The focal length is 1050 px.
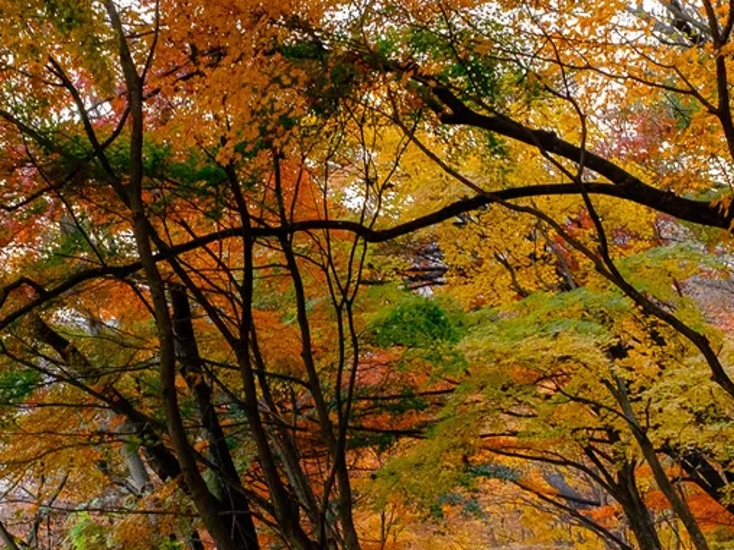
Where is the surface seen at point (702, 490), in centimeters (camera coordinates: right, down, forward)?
(456, 300, 1540)

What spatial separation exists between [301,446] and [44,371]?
4333 millimetres

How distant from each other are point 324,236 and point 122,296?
1.69 meters

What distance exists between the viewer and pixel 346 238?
9.30m

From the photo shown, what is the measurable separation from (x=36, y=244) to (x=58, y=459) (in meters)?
2.56

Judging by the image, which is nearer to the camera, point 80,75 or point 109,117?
point 80,75

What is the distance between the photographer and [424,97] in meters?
6.44

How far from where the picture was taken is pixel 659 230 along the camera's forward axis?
16.5 metres

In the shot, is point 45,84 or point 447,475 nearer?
point 45,84

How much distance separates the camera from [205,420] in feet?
26.4

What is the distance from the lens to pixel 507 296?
420 inches

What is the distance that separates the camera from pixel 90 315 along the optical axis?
28.9 feet

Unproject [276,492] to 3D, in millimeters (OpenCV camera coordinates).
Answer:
(-547, 1301, 6218)

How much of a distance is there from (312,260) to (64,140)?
2.69 meters

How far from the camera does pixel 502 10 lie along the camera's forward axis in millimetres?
6578

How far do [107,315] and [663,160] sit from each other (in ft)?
20.4

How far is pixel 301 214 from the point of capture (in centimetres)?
893

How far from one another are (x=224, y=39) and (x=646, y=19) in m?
3.43

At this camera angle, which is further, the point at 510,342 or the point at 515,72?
the point at 510,342

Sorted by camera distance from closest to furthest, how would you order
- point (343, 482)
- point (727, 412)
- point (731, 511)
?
point (343, 482) < point (727, 412) < point (731, 511)

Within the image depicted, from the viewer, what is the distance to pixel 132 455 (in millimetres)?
10427

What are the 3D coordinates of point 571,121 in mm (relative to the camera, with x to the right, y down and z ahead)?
(1853, -1422, 10291)

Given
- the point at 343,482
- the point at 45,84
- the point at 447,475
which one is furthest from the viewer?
the point at 447,475
